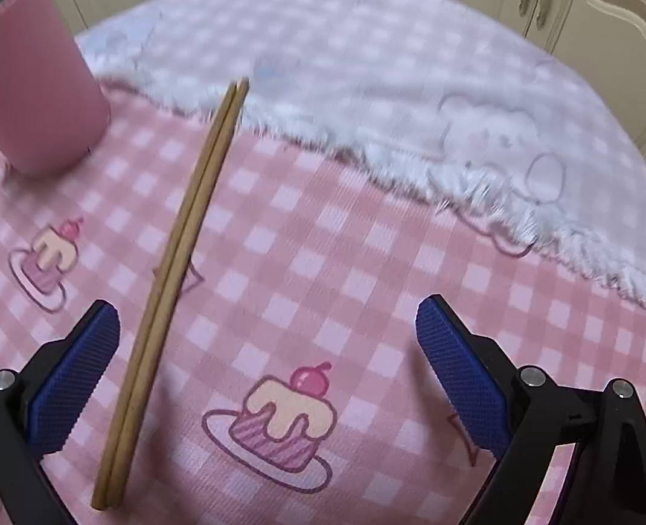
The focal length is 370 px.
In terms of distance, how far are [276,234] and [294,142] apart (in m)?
0.053

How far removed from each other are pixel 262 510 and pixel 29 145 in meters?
0.218

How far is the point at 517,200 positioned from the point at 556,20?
0.618 meters

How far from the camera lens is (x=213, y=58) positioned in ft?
0.700

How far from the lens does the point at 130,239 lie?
0.166 metres

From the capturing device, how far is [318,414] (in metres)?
0.139

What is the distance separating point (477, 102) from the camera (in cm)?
19.5

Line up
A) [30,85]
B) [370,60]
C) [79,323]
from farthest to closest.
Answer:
1. [370,60]
2. [30,85]
3. [79,323]

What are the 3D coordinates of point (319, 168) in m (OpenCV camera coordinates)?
(-0.002, -0.046, 0.181)

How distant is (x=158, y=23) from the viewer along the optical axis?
0.235m

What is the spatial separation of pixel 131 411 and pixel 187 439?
0.026 metres

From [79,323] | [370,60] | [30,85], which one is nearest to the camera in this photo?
[79,323]

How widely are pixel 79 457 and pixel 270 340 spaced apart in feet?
0.345

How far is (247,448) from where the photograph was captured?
0.438ft

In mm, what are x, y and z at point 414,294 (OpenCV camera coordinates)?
(39, 14, 158)

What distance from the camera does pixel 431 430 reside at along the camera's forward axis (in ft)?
0.447

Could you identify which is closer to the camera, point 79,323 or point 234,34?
point 79,323

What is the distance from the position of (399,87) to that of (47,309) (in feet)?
0.757

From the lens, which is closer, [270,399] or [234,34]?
[270,399]

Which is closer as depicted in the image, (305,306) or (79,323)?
(79,323)

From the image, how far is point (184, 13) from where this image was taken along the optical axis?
0.239 metres

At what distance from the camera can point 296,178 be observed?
178mm

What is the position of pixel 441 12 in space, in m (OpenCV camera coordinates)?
(0.100, -0.185, 0.231)
